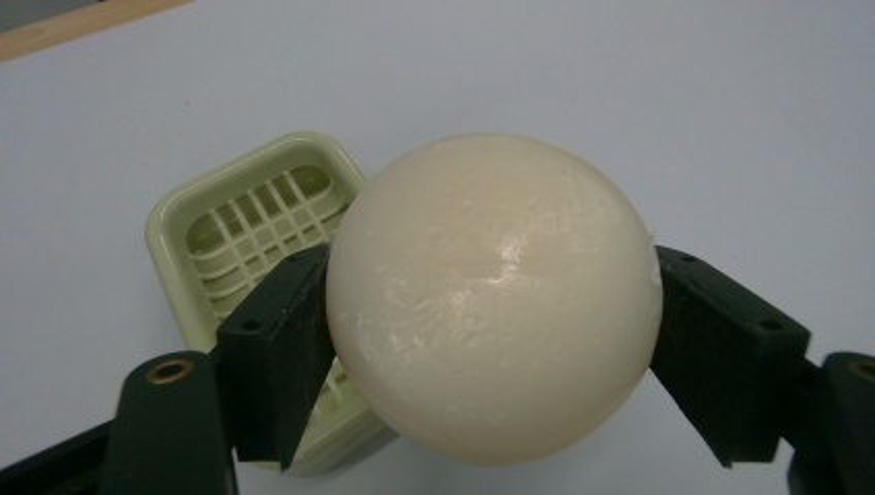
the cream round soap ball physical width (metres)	0.058
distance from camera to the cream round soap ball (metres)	0.071
